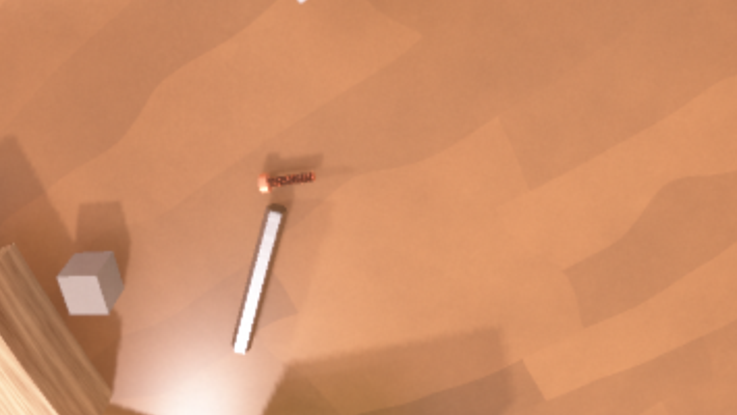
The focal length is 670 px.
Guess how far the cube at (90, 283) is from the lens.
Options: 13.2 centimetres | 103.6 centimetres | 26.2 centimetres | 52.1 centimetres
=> 26.2 centimetres
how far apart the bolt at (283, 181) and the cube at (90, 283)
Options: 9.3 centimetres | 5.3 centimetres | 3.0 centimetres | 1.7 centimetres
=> 9.3 centimetres
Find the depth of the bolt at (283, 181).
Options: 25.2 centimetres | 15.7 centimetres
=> 25.2 centimetres
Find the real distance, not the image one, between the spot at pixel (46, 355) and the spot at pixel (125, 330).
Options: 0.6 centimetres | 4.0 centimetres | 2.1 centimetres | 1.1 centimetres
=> 4.0 centimetres
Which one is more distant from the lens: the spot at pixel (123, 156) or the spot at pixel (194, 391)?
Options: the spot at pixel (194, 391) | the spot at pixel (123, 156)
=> the spot at pixel (194, 391)
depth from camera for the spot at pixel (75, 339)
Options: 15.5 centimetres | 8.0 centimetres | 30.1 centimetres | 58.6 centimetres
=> 30.1 centimetres
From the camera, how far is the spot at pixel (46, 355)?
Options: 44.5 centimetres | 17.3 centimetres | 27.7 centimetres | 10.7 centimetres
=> 27.7 centimetres
